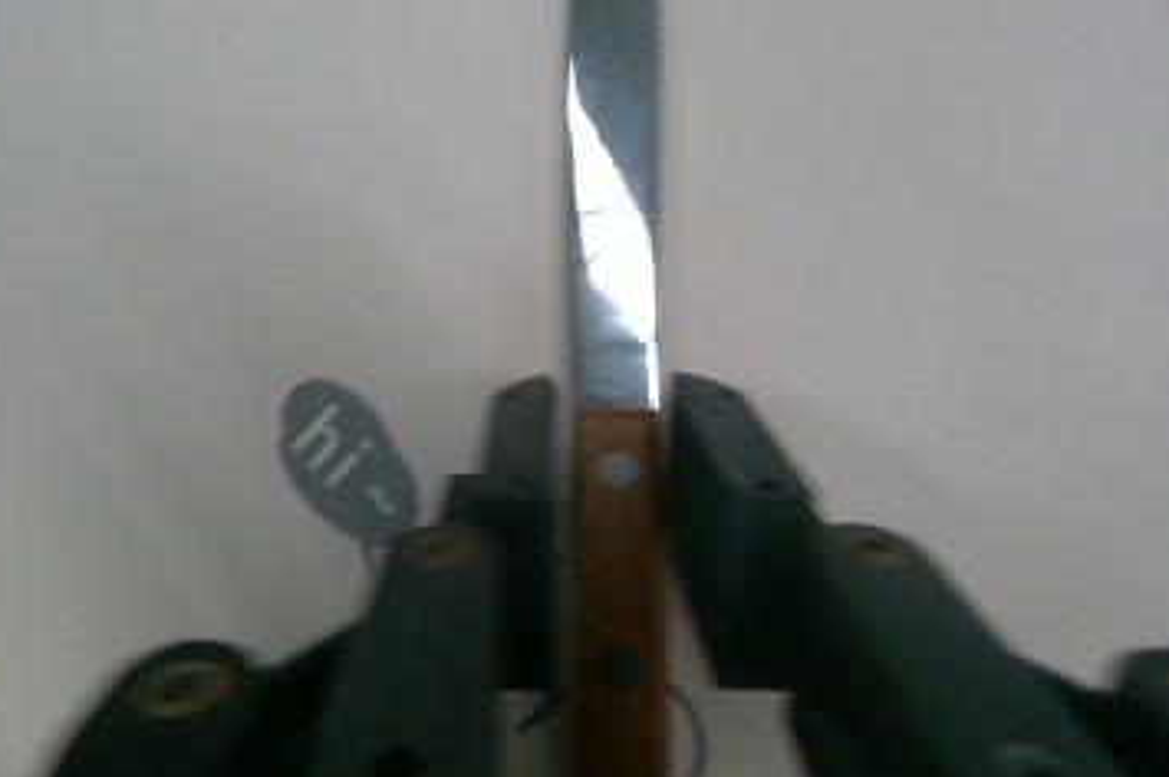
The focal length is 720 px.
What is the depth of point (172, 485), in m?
0.13
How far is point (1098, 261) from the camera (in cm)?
11.0
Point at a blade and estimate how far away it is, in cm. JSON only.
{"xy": [610, 74], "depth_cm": 12.5}
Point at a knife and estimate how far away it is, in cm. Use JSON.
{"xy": [617, 676], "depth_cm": 8.6}
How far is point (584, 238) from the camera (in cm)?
12.1
